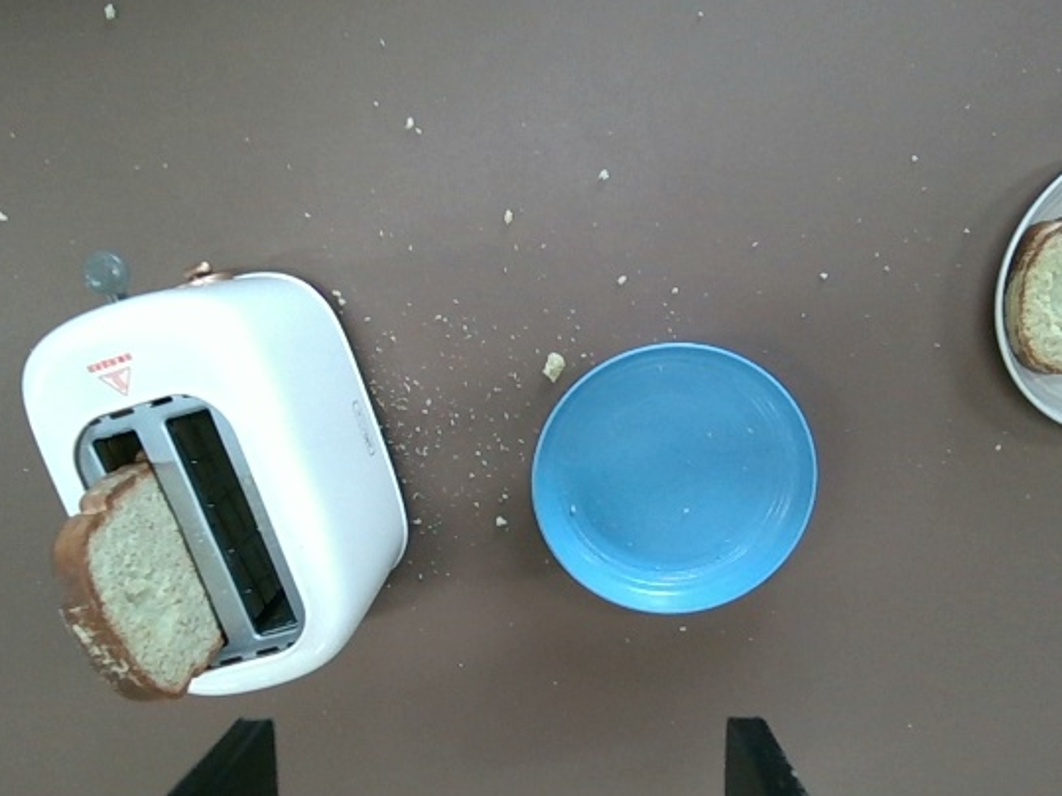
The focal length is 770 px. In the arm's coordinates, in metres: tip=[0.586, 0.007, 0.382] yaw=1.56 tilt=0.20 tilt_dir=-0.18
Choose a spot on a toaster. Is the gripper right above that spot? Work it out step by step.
Toaster: at (223, 379)
Where the gripper would land: (556, 376)
Offset right in the image ≈ -0.160 m
Offset up in the image ≈ 0.032 m
Image right, in the arm's axes = (cos(yaw), sin(yaw)) = (cos(1.56), sin(1.56)) = (0.011, 1.000)
Image up, in the arm's axes = (-sin(yaw), cos(yaw)) = (-1.000, 0.011)
Move = offset right * image right + offset up * image up = -0.160 * (0.011, 1.000) + 0.032 * (-1.000, 0.011) = (-0.034, -0.160) m
New position = tip + move = (0.586, 0.007) + (-0.034, -0.160) = (0.552, -0.153) m
Distance to move = sqrt((-0.034)^2 + (-0.160)^2) = 0.164 m
Lined up (within 0.02 m)? 0.164 >= 0.02, so no
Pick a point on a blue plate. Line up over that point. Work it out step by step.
Blue plate: at (674, 465)
Where the gripper would land: (556, 376)
Offset right in the image ≈ 0.084 m
Offset up in the image ≈ -0.065 m
Image right, in the arm's axes = (cos(yaw), sin(yaw)) = (cos(1.56), sin(1.56)) = (0.011, 1.000)
Image up, in the arm's axes = (-sin(yaw), cos(yaw)) = (-1.000, 0.011)
Move = offset right * image right + offset up * image up = 0.084 * (0.011, 1.000) + (-0.065) * (-1.000, 0.011) = (0.066, 0.083) m
New position = tip + move = (0.586, 0.007) + (0.066, 0.083) = (0.652, 0.090) m
Distance to move = sqrt(0.066^2 + 0.083^2) = 0.106 m
Lined up to begin with (within 0.02 m)? 0.106 >= 0.02, so no
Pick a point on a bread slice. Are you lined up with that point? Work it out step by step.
Bread slice: at (140, 615)
Where the gripper would land: (556, 376)
Offset right in the image ≈ -0.191 m
Offset up in the image ≈ -0.071 m
Image right, in the arm's axes = (cos(yaw), sin(yaw)) = (cos(1.56), sin(1.56)) = (0.011, 1.000)
Image up, in the arm's axes = (-sin(yaw), cos(yaw)) = (-1.000, 0.011)
Move = offset right * image right + offset up * image up = -0.191 * (0.011, 1.000) + (-0.071) * (-1.000, 0.011) = (0.069, -0.192) m
New position = tip + move = (0.586, 0.007) + (0.069, -0.192) = (0.655, -0.185) m
Distance to move = sqrt(0.069^2 + (-0.192)^2) = 0.204 m
Lined up (within 0.02 m)? 0.204 >= 0.02, so no
